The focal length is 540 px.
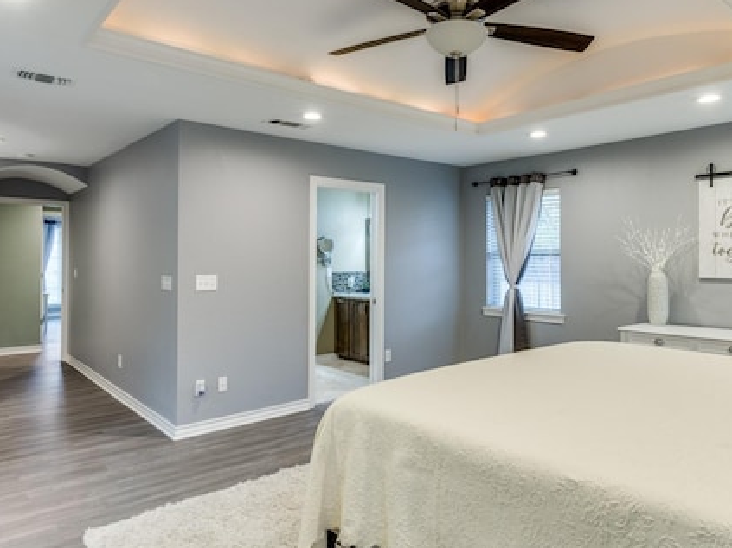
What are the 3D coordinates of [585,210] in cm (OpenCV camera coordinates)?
(200, -59, 487)

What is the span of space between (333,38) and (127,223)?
2.94 meters

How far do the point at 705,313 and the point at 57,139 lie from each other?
18.2ft

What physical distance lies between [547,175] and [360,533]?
4098 millimetres

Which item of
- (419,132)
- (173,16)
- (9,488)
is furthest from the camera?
(419,132)

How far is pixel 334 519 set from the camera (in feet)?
6.84

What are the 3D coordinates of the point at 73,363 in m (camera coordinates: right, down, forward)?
(-3.54, 1.07, 6.81)

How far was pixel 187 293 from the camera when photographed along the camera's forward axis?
4.14 meters

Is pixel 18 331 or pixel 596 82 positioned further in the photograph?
pixel 18 331

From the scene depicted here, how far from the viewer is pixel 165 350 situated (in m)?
4.29

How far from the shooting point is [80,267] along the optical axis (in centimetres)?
649

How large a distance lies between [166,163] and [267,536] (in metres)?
2.86

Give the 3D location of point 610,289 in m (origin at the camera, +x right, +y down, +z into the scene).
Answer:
(2.13, 0.13, 4.71)

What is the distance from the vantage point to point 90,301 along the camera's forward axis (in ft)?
20.0

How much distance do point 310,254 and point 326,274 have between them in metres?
2.36

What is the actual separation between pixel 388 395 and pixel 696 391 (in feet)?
4.07

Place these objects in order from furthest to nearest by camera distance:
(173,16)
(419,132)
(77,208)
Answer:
(77,208)
(419,132)
(173,16)

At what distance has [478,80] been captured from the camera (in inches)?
156

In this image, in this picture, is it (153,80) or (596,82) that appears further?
(596,82)

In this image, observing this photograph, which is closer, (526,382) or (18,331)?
(526,382)

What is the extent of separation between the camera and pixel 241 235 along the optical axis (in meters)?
4.41

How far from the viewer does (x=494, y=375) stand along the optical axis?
8.15ft

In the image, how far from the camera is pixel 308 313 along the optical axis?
15.9 ft
